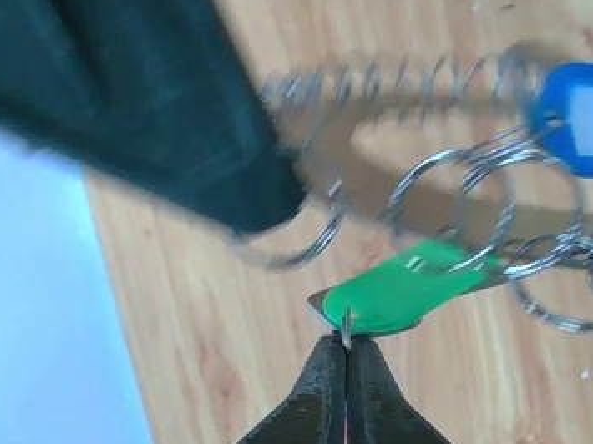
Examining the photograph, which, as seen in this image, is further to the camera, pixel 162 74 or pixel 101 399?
pixel 101 399

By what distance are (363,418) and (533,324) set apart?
25.8cm

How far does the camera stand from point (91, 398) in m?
0.68

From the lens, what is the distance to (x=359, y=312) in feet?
0.48

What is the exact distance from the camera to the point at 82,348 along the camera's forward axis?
0.68 meters

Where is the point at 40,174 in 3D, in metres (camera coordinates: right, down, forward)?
(-0.230, -0.042, 0.677)

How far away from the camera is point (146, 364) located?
0.66 meters

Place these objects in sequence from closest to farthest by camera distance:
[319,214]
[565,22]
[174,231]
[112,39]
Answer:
[112,39], [565,22], [319,214], [174,231]

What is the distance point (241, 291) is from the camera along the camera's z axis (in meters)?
0.52

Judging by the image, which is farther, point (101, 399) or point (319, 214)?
point (101, 399)

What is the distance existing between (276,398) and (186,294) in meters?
0.12

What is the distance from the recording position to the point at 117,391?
2.292 ft

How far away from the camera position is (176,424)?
0.64m

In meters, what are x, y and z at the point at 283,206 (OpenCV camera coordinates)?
(-0.002, -0.002, 0.121)

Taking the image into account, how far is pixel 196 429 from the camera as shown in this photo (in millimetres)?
615

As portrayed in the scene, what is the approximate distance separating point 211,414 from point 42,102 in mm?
504

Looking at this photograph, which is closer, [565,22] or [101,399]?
[565,22]

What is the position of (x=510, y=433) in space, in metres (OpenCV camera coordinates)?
(0.110, 0.108, 0.357)

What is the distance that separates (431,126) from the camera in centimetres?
36.1

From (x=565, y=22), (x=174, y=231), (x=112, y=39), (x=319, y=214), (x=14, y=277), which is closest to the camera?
(x=112, y=39)

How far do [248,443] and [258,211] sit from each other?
0.04 m

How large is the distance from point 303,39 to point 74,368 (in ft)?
1.35
